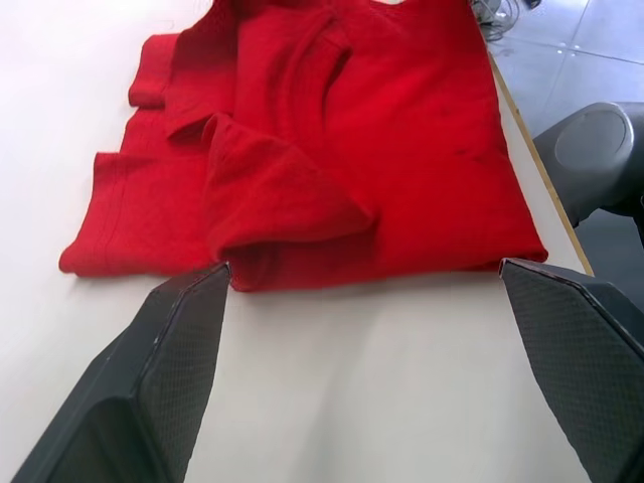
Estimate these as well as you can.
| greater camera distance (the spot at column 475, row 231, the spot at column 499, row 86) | the spot at column 499, row 86 |
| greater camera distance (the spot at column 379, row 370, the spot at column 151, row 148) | the spot at column 151, row 148 |
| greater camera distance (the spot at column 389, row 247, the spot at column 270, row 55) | the spot at column 270, row 55 |
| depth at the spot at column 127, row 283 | 186 millimeters |
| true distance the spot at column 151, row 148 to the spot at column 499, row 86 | 212 millimeters |
